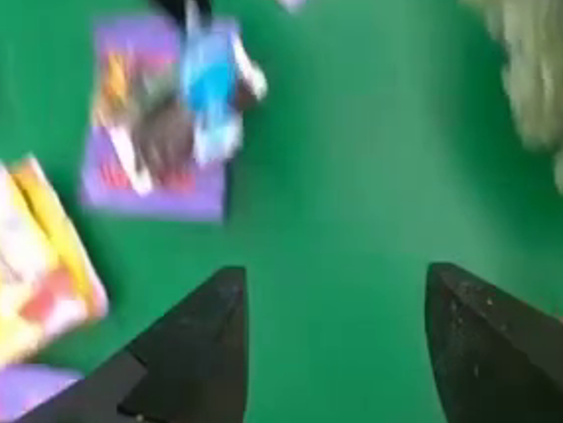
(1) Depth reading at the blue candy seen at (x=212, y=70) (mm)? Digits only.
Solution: 193
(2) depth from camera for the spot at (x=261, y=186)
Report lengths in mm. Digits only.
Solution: 299
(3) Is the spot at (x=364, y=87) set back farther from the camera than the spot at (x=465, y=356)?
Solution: yes
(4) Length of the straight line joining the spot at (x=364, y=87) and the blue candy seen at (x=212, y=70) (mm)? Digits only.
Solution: 121
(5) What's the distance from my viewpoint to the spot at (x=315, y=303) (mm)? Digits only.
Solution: 288
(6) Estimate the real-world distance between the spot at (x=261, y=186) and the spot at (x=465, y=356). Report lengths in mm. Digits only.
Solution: 214
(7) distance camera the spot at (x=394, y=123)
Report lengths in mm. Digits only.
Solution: 294
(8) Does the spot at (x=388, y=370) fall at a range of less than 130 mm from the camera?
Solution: no
